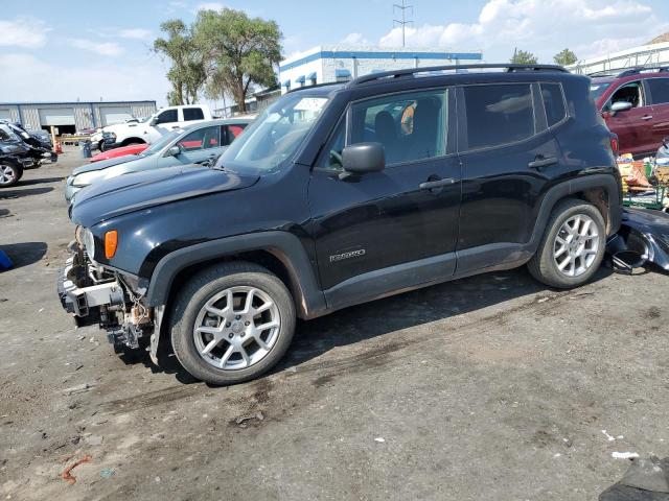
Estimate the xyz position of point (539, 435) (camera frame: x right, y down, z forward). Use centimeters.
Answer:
(110, 100, 287)

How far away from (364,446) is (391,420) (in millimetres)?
285

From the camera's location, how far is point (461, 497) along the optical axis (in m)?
2.46

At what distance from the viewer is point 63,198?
13.7 metres

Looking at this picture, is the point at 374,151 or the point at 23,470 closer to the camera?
the point at 23,470

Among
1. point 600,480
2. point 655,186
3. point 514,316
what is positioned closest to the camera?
point 600,480

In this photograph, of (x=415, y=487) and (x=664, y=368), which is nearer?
(x=415, y=487)

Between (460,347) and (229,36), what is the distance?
53.9 metres

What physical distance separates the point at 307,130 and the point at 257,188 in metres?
0.60

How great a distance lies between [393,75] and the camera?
4066 millimetres

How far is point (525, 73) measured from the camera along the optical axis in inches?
181

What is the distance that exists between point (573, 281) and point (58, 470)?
13.9 feet

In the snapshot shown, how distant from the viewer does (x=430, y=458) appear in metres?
2.74

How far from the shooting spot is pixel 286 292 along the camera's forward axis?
3600 millimetres

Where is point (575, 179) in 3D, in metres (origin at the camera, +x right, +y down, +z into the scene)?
(2.07, -0.62, 4.60)

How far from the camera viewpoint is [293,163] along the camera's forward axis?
12.1 feet

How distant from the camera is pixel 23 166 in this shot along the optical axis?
1727 centimetres

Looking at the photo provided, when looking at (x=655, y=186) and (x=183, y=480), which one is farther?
(x=655, y=186)

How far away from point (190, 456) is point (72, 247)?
7.55 feet

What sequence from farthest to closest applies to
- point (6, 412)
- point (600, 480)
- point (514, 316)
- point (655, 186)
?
point (655, 186) → point (514, 316) → point (6, 412) → point (600, 480)

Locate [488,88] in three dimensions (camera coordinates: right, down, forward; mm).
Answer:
(1250, -1318, 4340)

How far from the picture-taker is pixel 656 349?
3.76 m

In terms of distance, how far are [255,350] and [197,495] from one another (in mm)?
1202
